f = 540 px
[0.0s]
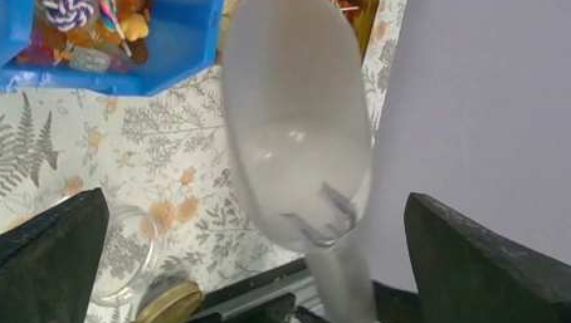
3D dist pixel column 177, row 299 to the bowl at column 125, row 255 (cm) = 8.0
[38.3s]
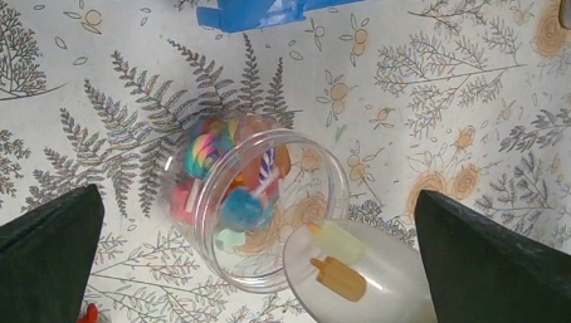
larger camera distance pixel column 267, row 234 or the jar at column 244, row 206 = pixel column 267, row 234
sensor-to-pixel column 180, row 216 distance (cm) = 29.1
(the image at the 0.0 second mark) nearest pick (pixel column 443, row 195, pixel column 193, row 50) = pixel column 193, row 50
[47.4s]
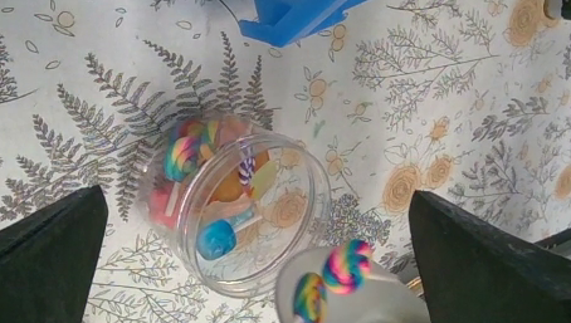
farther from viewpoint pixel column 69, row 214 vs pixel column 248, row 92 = pixel column 248, row 92
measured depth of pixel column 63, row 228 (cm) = 11.7
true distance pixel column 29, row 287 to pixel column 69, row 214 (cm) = 2.3
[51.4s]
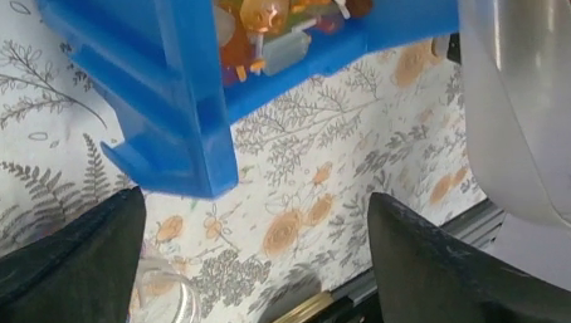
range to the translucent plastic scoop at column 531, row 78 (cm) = 21.0
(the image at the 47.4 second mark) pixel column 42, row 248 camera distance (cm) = 10.5
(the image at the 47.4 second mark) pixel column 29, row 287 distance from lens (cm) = 10.1
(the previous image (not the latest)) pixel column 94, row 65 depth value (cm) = 25.1
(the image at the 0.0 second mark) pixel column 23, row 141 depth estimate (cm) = 39.7
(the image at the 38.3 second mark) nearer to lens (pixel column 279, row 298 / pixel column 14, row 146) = pixel column 14, row 146
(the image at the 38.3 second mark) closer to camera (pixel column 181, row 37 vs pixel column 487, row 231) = pixel column 487, row 231
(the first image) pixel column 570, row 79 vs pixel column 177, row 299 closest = pixel column 177, row 299
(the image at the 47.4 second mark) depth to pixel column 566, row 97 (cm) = 52.2
